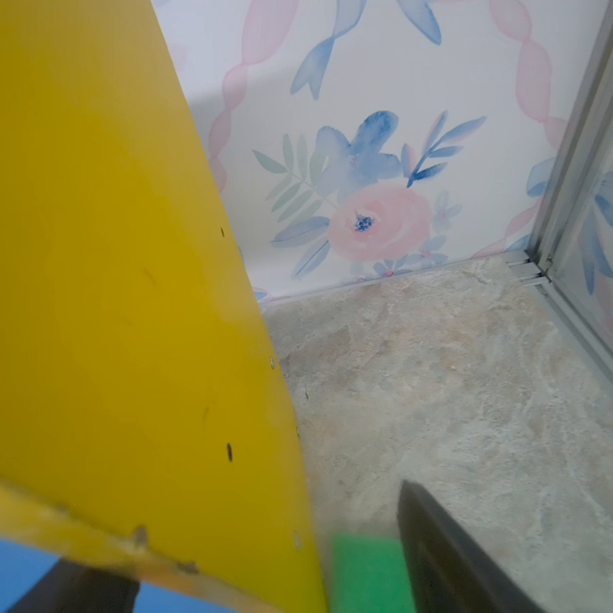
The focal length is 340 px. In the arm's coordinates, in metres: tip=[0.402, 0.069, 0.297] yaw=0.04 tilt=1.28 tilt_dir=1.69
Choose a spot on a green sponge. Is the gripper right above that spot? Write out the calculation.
Green sponge: at (372, 586)
Spot straight below the gripper: below the image
Gap right in the image: about 0.024 m
Gap up in the image: about 0.019 m
Image right, in the arm's axes = (cos(yaw), sin(yaw)) = (cos(0.04), sin(0.04)) = (0.999, 0.040)
Image up, in the arm's axes = (-sin(yaw), cos(yaw)) = (-0.040, 0.999)
Move = gap right * image right + gap up * image up = 0.024 * (0.999, 0.040) + 0.019 * (-0.040, 0.999) = (0.023, 0.020) m
Target = tip + move = (0.402, 0.069) + (0.023, 0.020) = (0.425, 0.089) m
Length of the move = sqrt(0.023^2 + 0.020^2) = 0.030 m
Lined up (within 0.02 m)? 0.030 >= 0.02, so no
